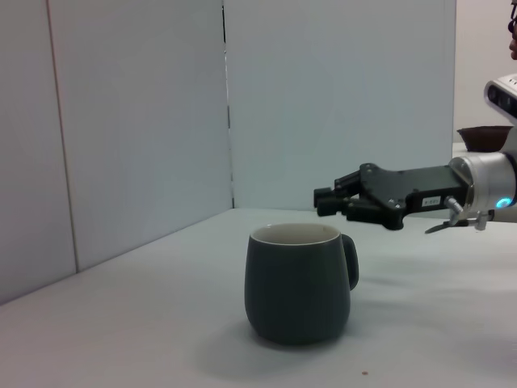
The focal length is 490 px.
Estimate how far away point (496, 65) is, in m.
2.121
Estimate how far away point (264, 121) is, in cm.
91.3
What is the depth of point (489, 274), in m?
0.551
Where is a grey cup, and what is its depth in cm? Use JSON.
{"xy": [298, 283], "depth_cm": 39.8}
